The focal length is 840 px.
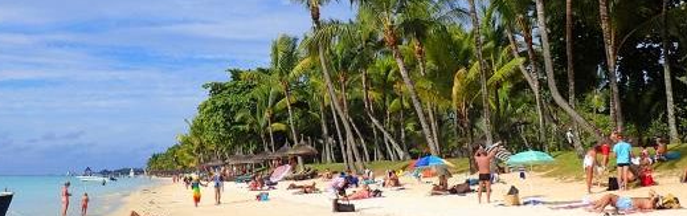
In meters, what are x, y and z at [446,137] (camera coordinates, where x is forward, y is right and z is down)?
(66.51, 8.07, 2.28)

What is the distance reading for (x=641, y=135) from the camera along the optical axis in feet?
110

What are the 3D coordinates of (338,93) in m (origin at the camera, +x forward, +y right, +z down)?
(49.17, -0.32, -0.85)

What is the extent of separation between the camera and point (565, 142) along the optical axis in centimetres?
4543

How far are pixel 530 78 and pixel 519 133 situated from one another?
32501 mm

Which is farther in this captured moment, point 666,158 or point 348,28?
point 348,28

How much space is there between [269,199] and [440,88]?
1047cm

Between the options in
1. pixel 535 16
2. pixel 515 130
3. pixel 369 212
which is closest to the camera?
pixel 369 212

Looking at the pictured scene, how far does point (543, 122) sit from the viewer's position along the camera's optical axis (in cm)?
3437

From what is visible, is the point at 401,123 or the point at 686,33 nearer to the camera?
the point at 686,33

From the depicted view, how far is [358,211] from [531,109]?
33277 mm

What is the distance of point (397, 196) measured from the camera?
77.8ft

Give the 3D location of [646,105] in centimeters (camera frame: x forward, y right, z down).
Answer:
(3167, 1116, -10)

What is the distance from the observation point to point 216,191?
3175 centimetres

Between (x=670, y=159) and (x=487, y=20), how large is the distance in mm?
17875

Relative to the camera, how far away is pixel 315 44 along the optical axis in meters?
34.0

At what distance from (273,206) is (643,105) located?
14.6 m

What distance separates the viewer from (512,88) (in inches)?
1507

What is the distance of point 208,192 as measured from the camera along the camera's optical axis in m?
44.4

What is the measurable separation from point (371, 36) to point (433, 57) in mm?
4130

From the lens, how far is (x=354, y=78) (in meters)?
47.0

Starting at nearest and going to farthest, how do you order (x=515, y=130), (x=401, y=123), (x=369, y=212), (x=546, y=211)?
(x=546, y=211) → (x=369, y=212) → (x=401, y=123) → (x=515, y=130)

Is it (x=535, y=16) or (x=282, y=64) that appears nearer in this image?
(x=535, y=16)
